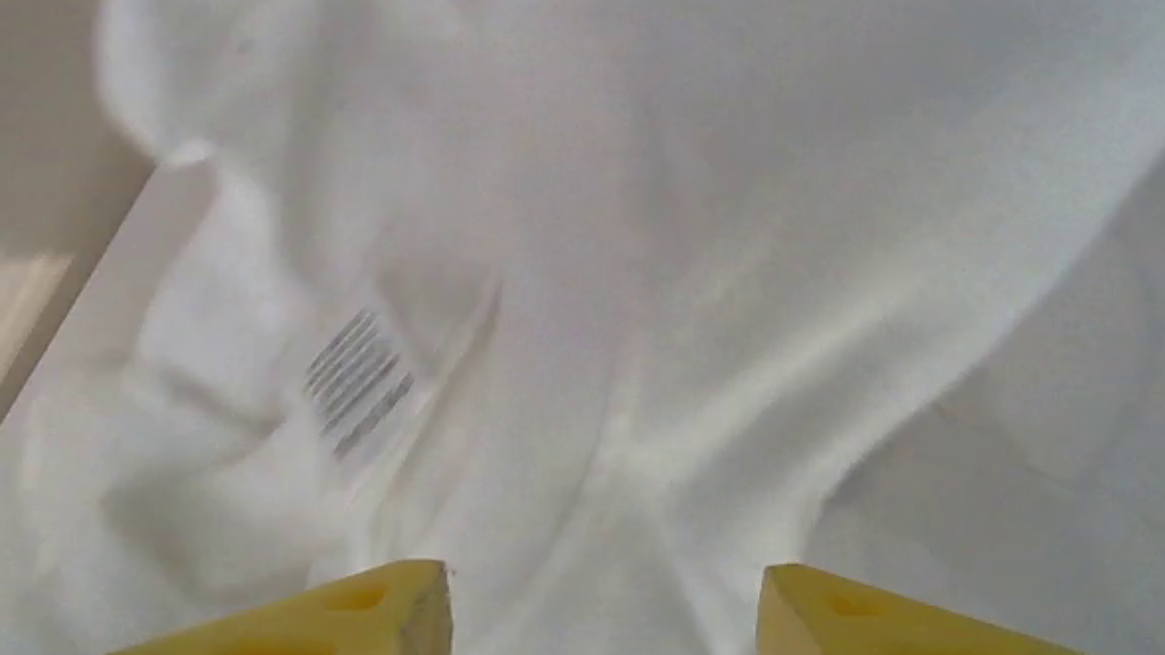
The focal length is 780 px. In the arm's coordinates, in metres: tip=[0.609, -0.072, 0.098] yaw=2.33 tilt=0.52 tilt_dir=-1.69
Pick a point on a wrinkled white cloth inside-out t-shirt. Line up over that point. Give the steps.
Wrinkled white cloth inside-out t-shirt: pixel (643, 171)
Going straight down, the gripper lands at: (732, 444)
Gap right in the picture ≈ -0.017 m
Gap up in the picture ≈ 0.059 m
Picture right, in the arm's axes = (cos(yaw), sin(yaw)) = (cos(2.33), sin(2.33)) = (-0.688, 0.725)
Picture up, in the arm's axes = (-sin(yaw), cos(yaw)) = (-0.725, -0.688)
Move = gap right · picture right + gap up · picture up = -0.017 · (-0.688, 0.725) + 0.059 · (-0.725, -0.688) = (-0.031, -0.053) m
New position = tip + move = (0.609, -0.072) + (-0.031, -0.053) = (0.578, -0.125) m
Length of the move = √((-0.031)² + (-0.053)²) = 0.061 m
Lined up before moving (within 0.02 m)? 0.061 ≥ 0.02, so no
